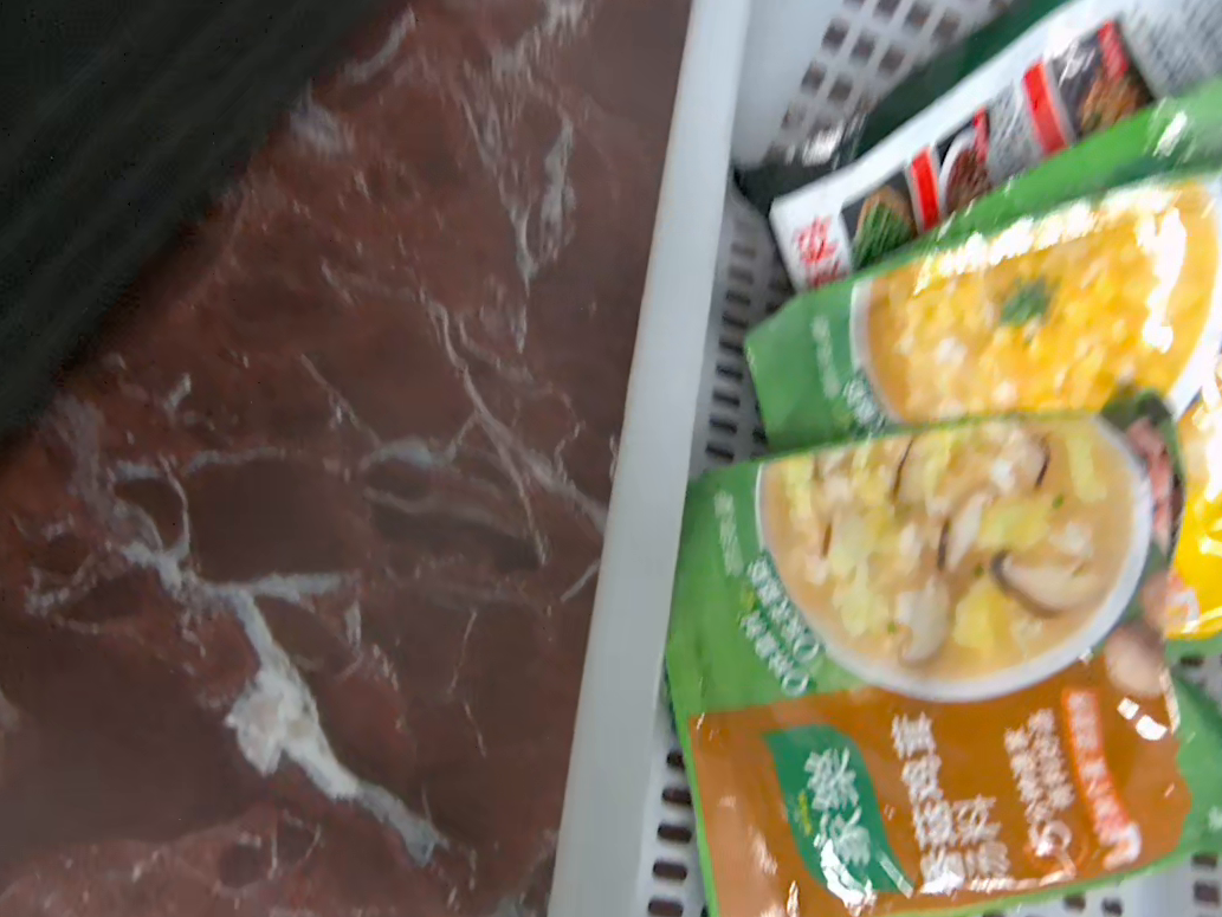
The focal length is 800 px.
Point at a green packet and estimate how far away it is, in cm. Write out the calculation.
Location: (951, 744)
Edges: (679, 725), (1158, 629)
Span in pixels = √((1158 - 679)² + (725 - 629)²) = 489 px
Real span ≈ 12.2 cm
Depth = focal length · real span / span in pixels = 800 · 12.2 / 489 = 20.0 cm
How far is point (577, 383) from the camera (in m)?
0.264
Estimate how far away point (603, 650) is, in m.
0.134
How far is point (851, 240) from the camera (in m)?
0.246
